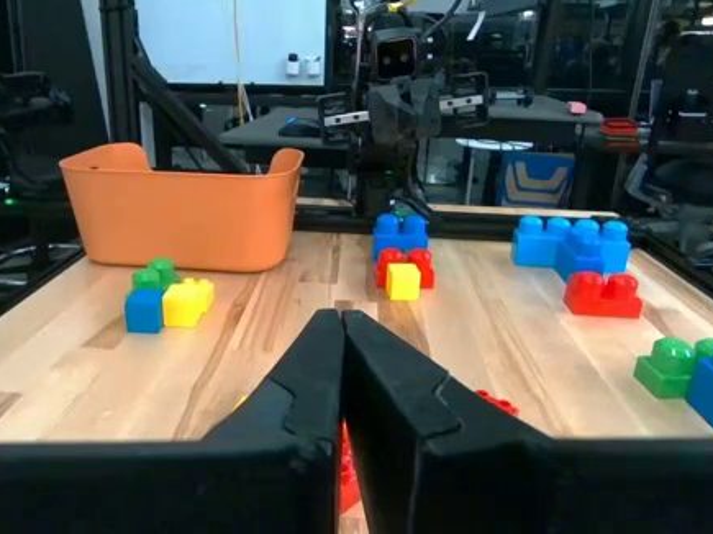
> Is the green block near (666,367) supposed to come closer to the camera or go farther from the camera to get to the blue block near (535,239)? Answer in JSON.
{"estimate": "farther"}
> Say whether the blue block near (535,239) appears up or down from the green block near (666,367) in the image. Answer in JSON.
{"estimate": "up"}
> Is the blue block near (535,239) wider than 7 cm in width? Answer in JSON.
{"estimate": false}
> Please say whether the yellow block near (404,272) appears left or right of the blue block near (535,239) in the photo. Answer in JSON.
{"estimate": "left"}
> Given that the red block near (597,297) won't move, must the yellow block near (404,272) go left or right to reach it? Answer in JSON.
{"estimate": "right"}
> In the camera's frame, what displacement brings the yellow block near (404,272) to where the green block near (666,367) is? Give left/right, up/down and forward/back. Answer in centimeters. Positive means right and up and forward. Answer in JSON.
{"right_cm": 16.9, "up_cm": -6.3, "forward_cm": -15.7}
